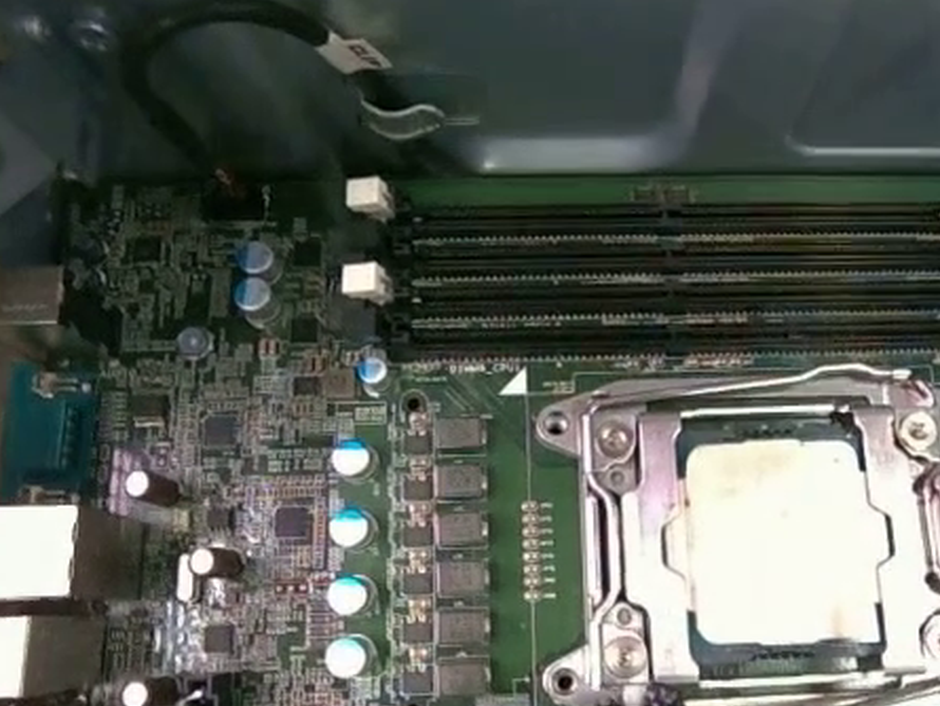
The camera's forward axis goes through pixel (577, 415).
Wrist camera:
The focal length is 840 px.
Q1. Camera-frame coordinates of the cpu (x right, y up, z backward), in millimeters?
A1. (45, -25, -183)

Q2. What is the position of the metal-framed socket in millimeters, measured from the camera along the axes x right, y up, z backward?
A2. (8, -25, -184)

